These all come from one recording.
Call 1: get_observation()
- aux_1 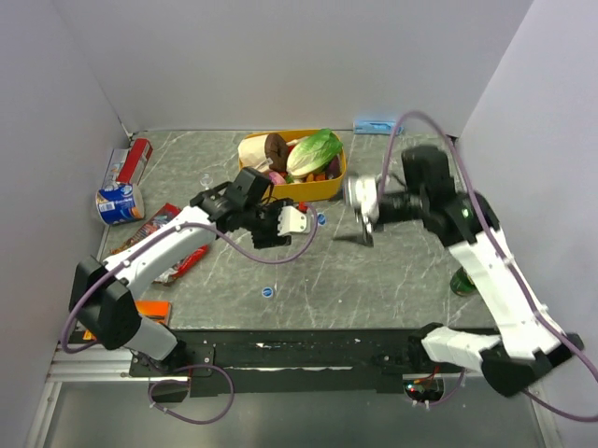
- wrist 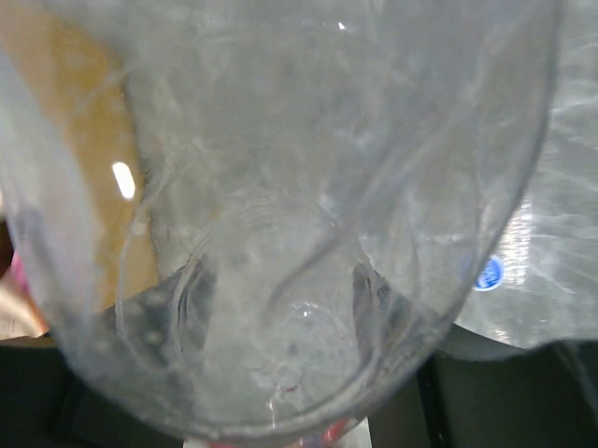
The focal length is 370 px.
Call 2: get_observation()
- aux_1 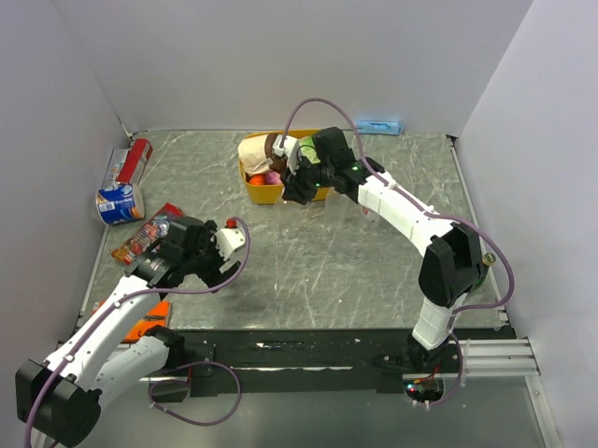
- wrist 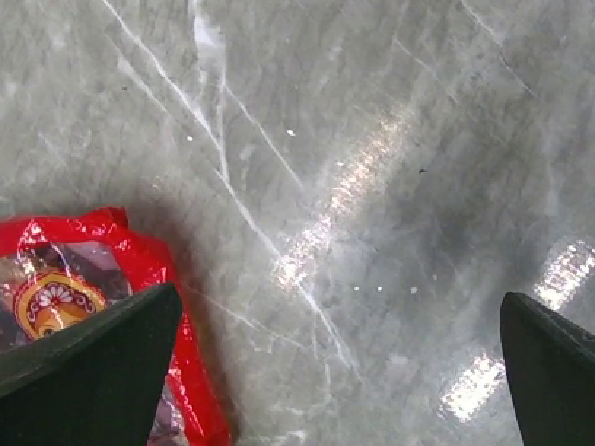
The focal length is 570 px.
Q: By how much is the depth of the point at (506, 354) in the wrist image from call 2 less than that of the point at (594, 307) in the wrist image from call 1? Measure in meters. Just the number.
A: 0.116
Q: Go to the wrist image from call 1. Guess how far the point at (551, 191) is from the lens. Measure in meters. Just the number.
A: 0.253
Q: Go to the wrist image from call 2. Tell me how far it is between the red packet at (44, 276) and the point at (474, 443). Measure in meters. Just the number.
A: 0.205
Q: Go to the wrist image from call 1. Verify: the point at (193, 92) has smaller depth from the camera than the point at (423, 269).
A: No
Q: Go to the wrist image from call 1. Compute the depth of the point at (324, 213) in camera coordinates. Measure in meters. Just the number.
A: 0.277
